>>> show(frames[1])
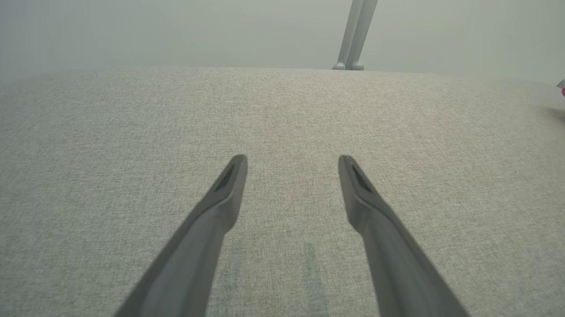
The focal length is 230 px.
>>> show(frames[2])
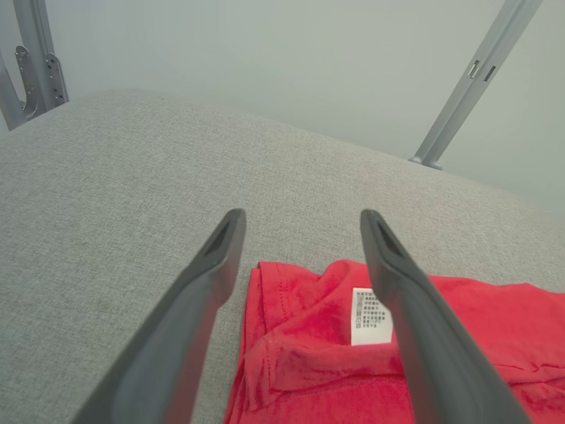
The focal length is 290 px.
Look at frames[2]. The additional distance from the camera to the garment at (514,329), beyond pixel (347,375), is 43 mm.
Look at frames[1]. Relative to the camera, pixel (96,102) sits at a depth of 250 mm.
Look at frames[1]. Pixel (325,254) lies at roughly 153 mm from the camera.
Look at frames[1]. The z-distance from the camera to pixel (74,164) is 188 mm.
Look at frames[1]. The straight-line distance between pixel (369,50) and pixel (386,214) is 723 mm.
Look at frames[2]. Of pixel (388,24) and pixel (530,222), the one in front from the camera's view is pixel (530,222).
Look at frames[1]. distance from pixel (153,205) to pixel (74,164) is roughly 88 mm
